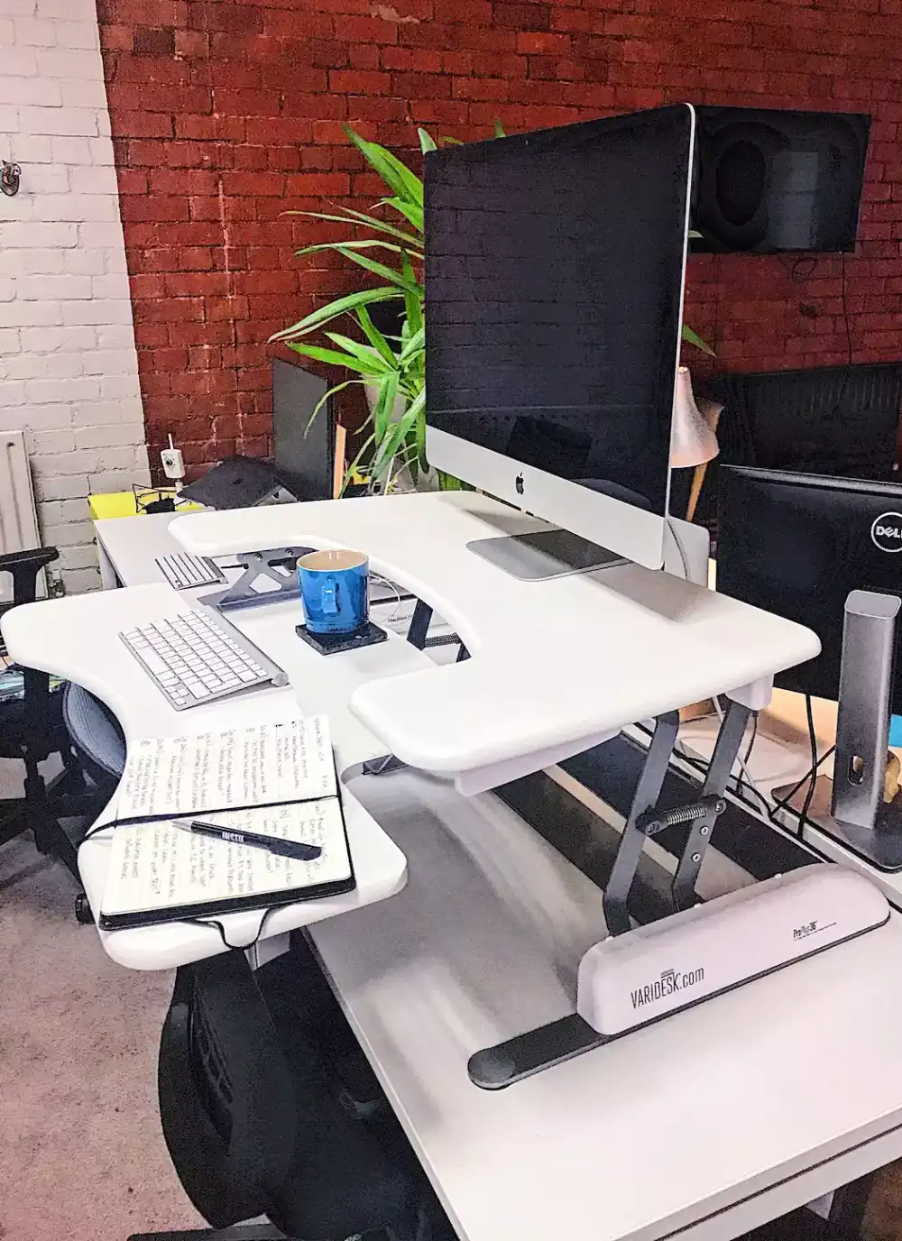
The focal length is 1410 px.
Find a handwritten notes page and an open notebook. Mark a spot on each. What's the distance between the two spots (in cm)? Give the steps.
Handwritten notes page: at (221, 864), depth: about 122.1 cm
Open notebook: at (234, 801), depth: about 130.5 cm
Difference across the image: about 4.4 cm
Depth difference = 130.5 - 122.1 = 8.4 cm
Straight-line distance = sqrt(difference across the image^2 + depth difference^2) = sqrt(4.4^2 + 8.4^2) = 9.5 cm
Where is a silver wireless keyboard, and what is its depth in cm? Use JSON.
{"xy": [198, 657], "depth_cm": 161.7}
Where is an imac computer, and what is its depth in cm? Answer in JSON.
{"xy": [562, 332], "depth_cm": 150.5}
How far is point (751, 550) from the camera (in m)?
1.60
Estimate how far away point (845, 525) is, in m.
1.51
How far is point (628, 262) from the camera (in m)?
1.39
